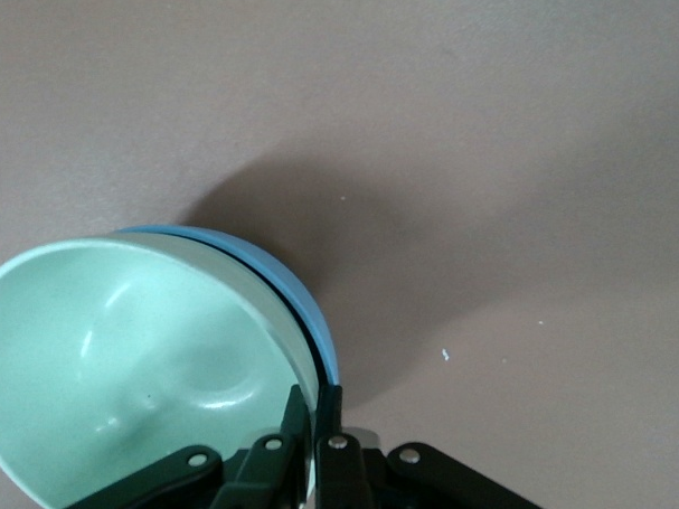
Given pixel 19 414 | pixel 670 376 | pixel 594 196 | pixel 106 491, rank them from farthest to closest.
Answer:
pixel 670 376, pixel 594 196, pixel 19 414, pixel 106 491

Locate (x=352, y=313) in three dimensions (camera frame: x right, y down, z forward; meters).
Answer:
(0.007, 0.030, 0.217)

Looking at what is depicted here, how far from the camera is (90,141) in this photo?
201 mm

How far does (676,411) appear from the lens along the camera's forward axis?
214mm

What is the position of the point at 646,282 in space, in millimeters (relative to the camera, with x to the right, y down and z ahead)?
(140, 13, 194)

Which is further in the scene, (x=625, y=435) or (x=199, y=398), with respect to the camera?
(x=625, y=435)

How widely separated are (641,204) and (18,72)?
281mm

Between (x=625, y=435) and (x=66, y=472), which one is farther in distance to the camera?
(x=625, y=435)

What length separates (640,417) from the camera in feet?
0.72

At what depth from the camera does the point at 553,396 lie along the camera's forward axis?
0.723 ft

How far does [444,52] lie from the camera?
17.2cm

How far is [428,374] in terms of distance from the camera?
224mm

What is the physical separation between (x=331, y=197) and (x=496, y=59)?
0.09 metres

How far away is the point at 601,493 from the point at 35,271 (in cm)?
29.3

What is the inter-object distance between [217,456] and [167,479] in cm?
1.4

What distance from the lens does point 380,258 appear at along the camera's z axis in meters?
0.21

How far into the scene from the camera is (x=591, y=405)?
21.9cm

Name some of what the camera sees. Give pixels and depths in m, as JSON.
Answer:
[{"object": "green bowl", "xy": [131, 350], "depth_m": 0.192}, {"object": "blue bowl", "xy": [289, 282], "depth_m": 0.174}]
